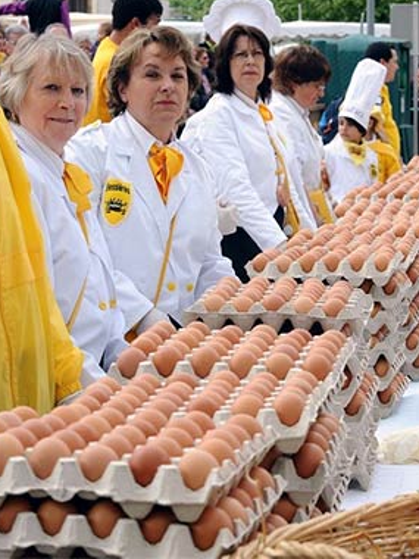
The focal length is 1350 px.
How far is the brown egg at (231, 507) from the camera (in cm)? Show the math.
Edge pixels: (223, 498), (246, 521)
Physical size ≈ 4.8 cm
Size in pixels = √((246 − 223)² + (521 − 498)²) = 33 px
Depth = focal length × physical size / size in pixels = 1350 × 4.8 / 33 = 196.4 cm
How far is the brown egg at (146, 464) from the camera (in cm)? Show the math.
Edge pixels: (162, 446), (134, 479)
Physical size ≈ 5.9 cm
Size in pixels = √((162 − 134)² + (479 − 446)²) = 43 px
Depth = focal length × physical size / size in pixels = 1350 × 5.9 / 43 = 185.2 cm
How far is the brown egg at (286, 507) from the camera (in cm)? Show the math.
Edge pixels: (276, 503), (295, 516)
Physical size ≈ 3.9 cm
Size in pixels = √((295 − 276)² + (516 − 503)²) = 23 px
Depth = focal length × physical size / size in pixels = 1350 × 3.9 / 23 = 228.9 cm
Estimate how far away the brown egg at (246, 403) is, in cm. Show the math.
Edge pixels: (232, 404), (263, 404)
Physical size ≈ 5.0 cm
Size in pixels = 263 − 232 = 31 px
Depth = focal length × physical size / size in pixels = 1350 × 5.0 / 31 = 217.7 cm
